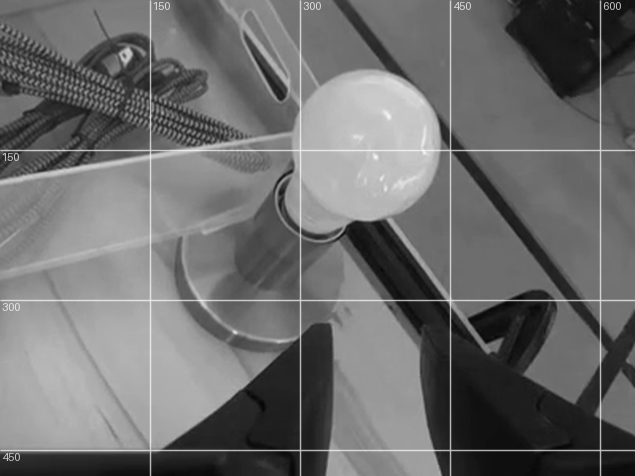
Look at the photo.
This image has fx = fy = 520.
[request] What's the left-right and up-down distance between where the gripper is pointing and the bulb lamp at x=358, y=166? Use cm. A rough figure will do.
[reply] 0 centimeters left, then 2 centimeters up.
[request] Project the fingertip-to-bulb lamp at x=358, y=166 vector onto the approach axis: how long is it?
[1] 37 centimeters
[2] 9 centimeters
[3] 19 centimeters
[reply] [2] 9 centimeters
